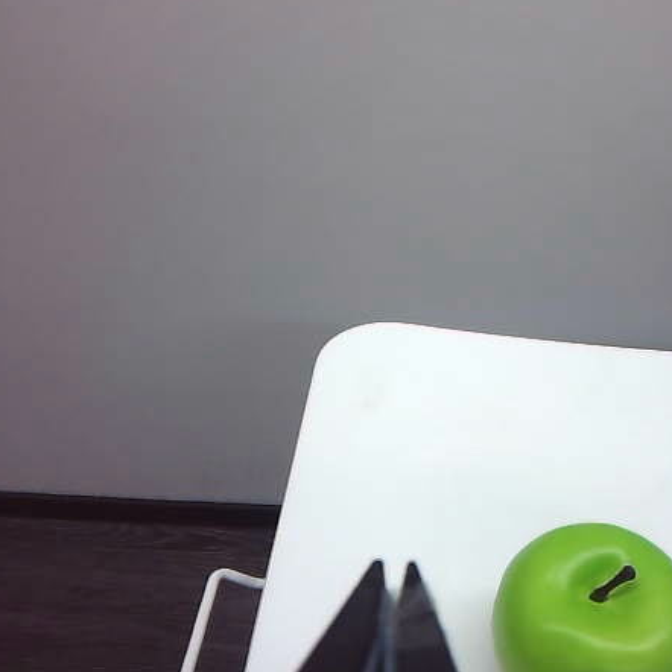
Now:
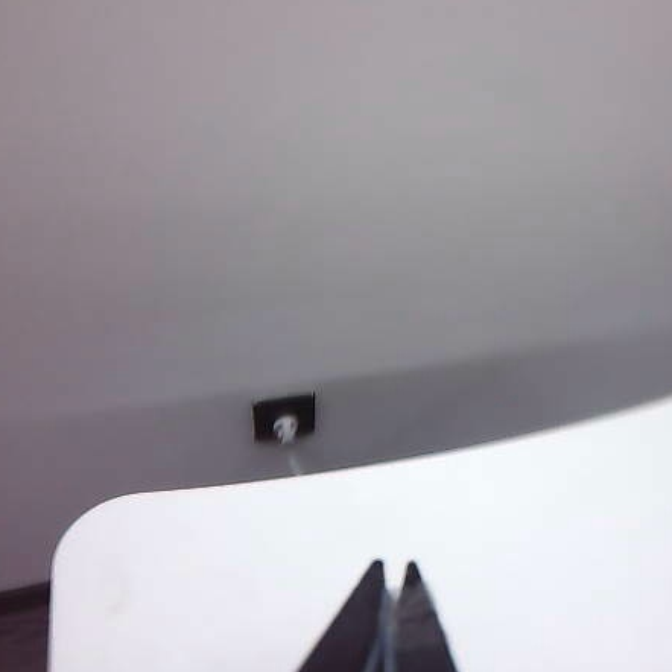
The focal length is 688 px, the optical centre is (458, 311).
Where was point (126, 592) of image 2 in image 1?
[378, 396]
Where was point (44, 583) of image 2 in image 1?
[273, 503]
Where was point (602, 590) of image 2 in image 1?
out of view
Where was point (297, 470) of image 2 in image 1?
hidden
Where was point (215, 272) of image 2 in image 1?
[483, 191]
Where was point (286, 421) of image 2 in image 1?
hidden
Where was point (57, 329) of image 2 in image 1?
[335, 229]
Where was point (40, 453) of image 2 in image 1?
[297, 359]
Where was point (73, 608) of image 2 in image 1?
[327, 398]
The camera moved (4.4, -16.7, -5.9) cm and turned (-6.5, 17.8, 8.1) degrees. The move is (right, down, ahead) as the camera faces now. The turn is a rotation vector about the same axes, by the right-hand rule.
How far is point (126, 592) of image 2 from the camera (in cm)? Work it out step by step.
Match in image 1: (378, 396)
Lens distortion: small
With the camera's turn undone = (378, 396) rotated by (6.5, -17.8, -8.1) degrees = (157, 348)
Disparity in y = 348 - 592 = -244 px
Pixels from centre = 348 - 311 = 37 px
Depth = (focal length * move down - pixels from centre * move ahead) / disparity = (688 * (-16.7) - 37 * (-5.9)) / (-244) = (-11489.6 - (-218.3)) / (-244) = -11271.3 / (-244) = 46.2 cm
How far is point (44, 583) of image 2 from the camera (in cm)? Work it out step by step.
Match in image 1: (273, 503)
Lens distortion: small
With the camera's turn undone = (273, 503) rotated by (6.5, -17.8, -8.1) degrees = (53, 484)
Disparity in y = 484 - 583 = -99 px
Pixels from centre = 484 - 311 = 173 px
Depth = (focal length * move down - pixels from centre * move ahead) / disparity = (688 * (-16.7) - 173 * (-5.9)) / (-99) = (-11489.6 - (-1020.7)) / (-99) = -10468.9 / (-99) = 105.7 cm
